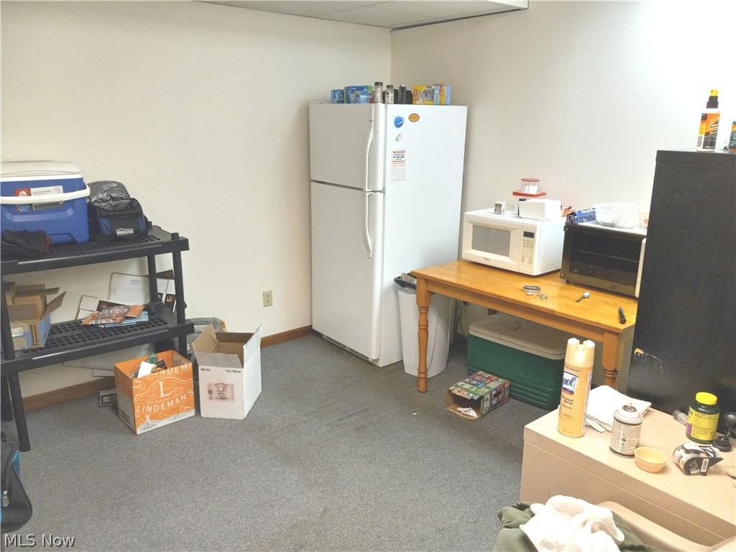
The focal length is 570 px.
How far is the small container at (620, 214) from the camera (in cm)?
300.9
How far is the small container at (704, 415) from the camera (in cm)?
151.3
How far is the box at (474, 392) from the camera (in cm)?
329.9
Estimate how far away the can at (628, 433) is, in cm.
145.7
